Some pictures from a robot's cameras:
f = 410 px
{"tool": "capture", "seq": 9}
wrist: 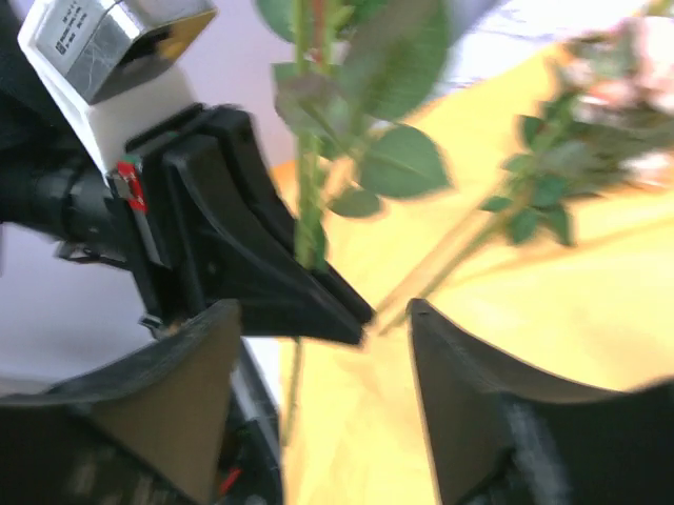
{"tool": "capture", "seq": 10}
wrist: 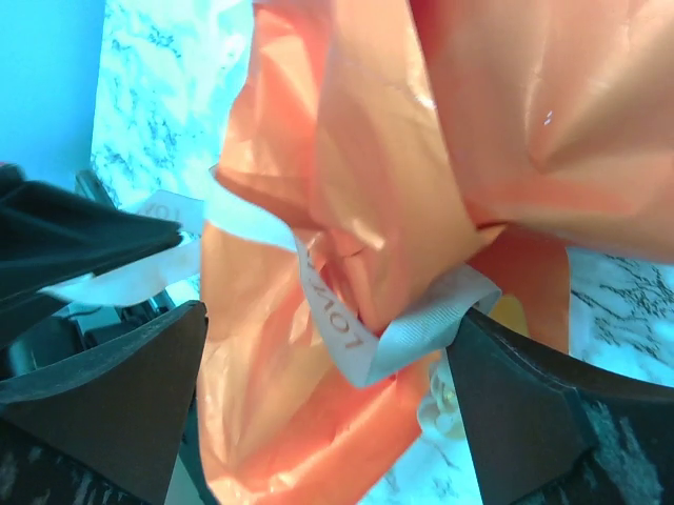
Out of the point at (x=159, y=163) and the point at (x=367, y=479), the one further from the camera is the point at (x=159, y=163).
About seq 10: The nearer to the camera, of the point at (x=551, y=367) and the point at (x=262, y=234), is the point at (x=551, y=367).
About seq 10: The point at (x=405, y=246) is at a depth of 11.4 cm.
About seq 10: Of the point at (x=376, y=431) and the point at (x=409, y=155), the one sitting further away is the point at (x=376, y=431).
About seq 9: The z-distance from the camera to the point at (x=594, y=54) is 38.4 cm.
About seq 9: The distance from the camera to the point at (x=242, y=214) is 17.6 cm.
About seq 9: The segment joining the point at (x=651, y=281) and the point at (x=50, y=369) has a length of 88.0 cm.
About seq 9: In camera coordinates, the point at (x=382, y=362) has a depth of 50.6 cm.
